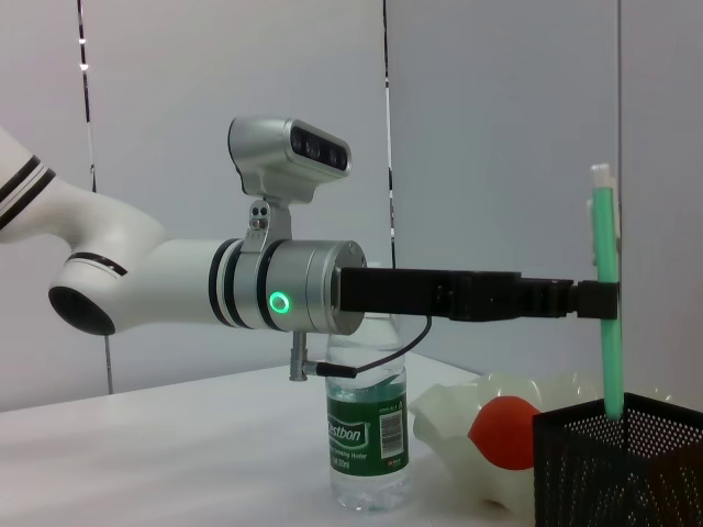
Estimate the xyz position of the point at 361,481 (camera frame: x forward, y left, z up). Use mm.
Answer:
(478, -2, -155)

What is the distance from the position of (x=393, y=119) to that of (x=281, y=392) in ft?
1.415

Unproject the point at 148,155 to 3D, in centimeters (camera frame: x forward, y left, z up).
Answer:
(85.3, 26.8, 14.0)

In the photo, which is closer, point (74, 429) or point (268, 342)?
point (74, 429)

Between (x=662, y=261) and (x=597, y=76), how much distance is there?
189 mm

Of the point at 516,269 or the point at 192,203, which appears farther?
the point at 192,203

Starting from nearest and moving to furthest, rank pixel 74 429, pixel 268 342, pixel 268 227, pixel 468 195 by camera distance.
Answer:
1. pixel 268 227
2. pixel 74 429
3. pixel 468 195
4. pixel 268 342

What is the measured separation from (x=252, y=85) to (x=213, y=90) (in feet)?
0.174

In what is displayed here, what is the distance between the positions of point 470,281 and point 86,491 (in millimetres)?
383

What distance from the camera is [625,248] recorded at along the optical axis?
0.633 m

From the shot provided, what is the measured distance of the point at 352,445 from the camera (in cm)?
47.6

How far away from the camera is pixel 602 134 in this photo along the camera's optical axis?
25.41 inches

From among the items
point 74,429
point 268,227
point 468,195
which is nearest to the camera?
point 268,227

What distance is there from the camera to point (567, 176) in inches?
27.14

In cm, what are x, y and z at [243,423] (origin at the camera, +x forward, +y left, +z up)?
(69.8, 12.1, -16.5)

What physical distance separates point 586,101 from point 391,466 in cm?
40.8

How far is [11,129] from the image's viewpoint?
0.785 m

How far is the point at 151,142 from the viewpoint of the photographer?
33.59 inches

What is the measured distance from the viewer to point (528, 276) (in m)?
0.751

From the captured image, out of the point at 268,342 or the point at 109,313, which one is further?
the point at 268,342

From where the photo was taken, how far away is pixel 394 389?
0.479 metres

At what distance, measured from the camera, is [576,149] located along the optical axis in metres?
0.676

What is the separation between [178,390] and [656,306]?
1.824 feet
